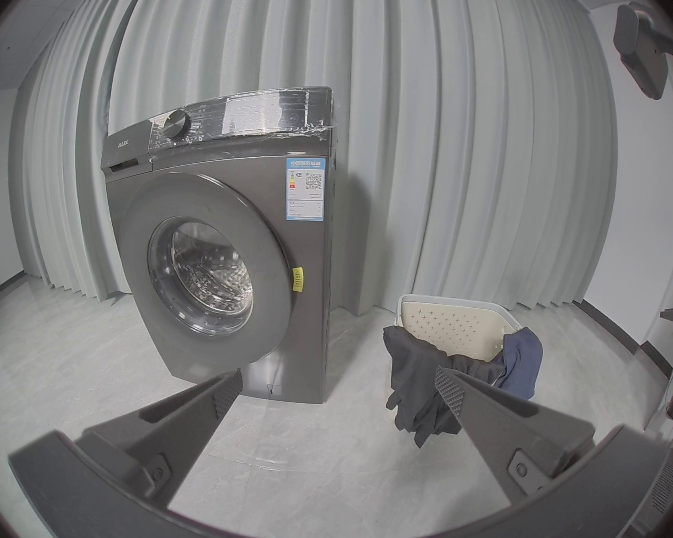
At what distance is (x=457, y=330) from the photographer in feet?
2.197

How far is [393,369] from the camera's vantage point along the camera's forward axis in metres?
0.452

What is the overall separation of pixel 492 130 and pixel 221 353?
1.390 meters

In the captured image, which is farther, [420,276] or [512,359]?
[420,276]

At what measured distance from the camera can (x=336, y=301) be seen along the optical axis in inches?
43.46

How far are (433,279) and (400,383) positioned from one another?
72.3 cm

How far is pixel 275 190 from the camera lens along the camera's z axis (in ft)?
1.130

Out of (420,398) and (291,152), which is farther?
(420,398)

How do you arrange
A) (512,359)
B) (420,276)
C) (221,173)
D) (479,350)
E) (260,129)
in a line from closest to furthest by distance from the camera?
(260,129), (221,173), (512,359), (479,350), (420,276)

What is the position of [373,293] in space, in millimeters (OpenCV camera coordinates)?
(194, 133, 1079)

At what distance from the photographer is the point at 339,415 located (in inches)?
23.08

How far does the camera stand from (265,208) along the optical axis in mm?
358

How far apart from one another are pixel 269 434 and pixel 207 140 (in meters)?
0.766

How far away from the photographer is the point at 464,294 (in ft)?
3.430

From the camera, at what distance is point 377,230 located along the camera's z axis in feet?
3.035

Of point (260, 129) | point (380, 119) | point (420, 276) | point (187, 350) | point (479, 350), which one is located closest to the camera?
point (260, 129)

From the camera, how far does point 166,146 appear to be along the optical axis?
295 mm

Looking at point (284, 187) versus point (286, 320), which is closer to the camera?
point (284, 187)

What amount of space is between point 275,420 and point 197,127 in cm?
79.2

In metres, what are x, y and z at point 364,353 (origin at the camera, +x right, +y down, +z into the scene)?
(0.123, 0.365, 0.855)

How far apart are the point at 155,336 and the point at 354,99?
1181 mm

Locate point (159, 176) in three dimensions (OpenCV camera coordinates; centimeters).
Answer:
(-34.9, -18.3, 30.7)

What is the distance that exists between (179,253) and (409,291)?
98.6 cm
